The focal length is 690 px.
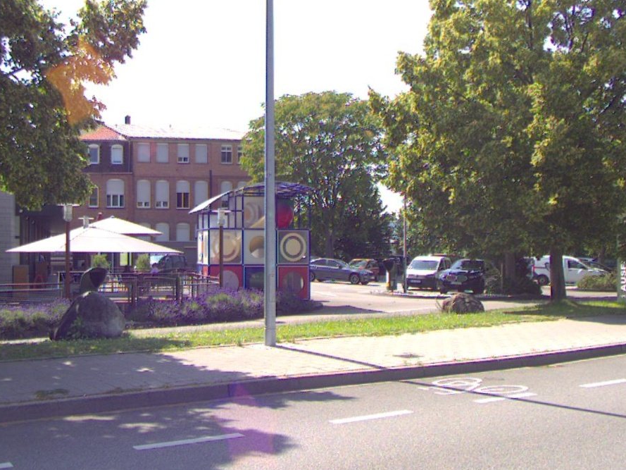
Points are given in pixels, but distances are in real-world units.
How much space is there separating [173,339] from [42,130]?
3.73 meters

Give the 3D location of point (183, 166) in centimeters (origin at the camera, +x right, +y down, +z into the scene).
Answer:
(-1352, -687, 7099)

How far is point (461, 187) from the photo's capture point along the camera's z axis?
19.5 metres

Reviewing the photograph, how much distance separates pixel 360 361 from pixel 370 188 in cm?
5702

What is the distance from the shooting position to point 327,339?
10.9 meters

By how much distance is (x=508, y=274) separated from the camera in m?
33.5

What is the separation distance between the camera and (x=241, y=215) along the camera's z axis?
26.5m

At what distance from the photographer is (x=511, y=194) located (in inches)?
748

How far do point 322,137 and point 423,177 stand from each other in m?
36.2

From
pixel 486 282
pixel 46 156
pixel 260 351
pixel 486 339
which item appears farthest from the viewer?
pixel 486 282

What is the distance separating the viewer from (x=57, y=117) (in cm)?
998

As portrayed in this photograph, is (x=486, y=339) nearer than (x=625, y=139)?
Yes

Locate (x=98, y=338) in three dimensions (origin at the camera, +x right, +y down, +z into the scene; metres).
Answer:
(-3.14, 1.47, 9.82)

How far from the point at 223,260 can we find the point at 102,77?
539 inches

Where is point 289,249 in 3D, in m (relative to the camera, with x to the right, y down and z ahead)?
(-0.92, 0.49, 24.67)

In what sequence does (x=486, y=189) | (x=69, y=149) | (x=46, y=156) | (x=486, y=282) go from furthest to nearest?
(x=486, y=282) → (x=486, y=189) → (x=69, y=149) → (x=46, y=156)

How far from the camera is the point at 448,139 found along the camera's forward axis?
19.2 metres

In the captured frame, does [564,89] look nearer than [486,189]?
Yes

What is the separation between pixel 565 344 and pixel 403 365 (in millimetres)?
3700

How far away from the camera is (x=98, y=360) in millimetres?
8271

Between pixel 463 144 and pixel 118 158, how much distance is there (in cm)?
5433

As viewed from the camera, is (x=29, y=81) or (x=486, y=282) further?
(x=486, y=282)

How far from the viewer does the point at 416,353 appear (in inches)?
397
